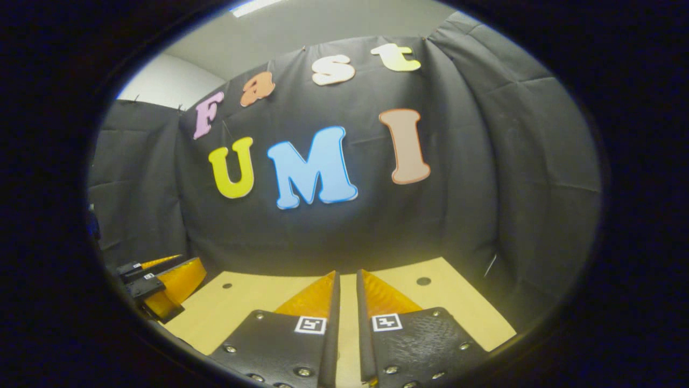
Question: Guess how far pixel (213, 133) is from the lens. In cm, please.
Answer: 61.8 centimetres, roughly.

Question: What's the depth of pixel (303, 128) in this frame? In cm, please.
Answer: Looks like 54.3 centimetres.

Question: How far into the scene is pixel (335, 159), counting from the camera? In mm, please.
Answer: Its depth is about 540 millimetres.

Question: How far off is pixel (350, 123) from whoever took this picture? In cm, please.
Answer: Maybe 51.2 centimetres.

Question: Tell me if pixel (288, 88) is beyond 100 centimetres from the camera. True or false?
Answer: False

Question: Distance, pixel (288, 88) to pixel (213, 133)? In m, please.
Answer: That's roughly 0.437 metres.

